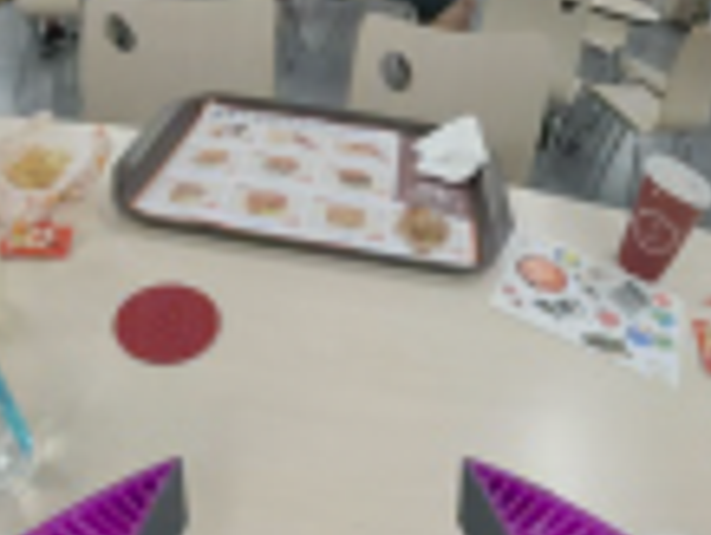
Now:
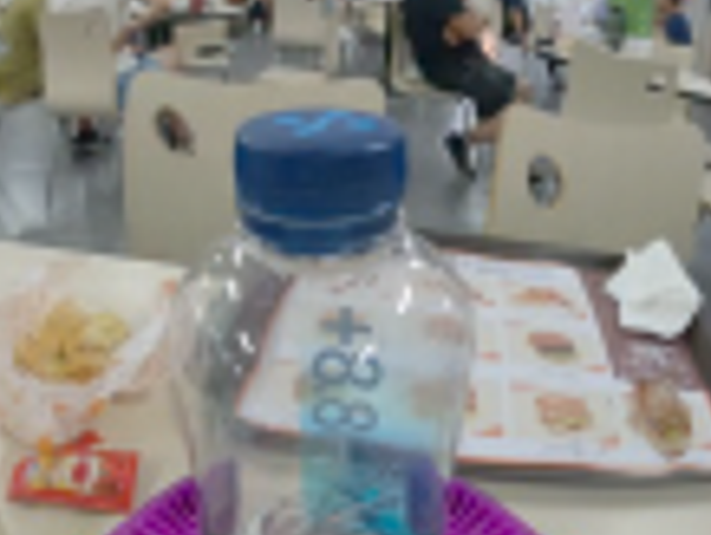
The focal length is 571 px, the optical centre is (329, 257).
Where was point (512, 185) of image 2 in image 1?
[367, 73]
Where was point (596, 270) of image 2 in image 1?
[413, 135]
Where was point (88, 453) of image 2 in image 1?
[44, 228]
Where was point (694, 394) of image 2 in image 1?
[461, 222]
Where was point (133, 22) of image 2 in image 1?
out of view
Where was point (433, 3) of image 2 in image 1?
out of view
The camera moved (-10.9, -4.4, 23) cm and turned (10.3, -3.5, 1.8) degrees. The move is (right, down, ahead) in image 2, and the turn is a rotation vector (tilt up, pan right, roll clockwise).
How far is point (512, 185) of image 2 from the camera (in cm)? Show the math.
Match in image 1: (367, 73)
Lens distortion: too large to triangulate
Depth by eye ≈ 63.8 cm
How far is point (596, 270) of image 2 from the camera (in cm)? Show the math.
Match in image 1: (413, 135)
Lens distortion: too large to triangulate
Depth by eye ≈ 53.2 cm
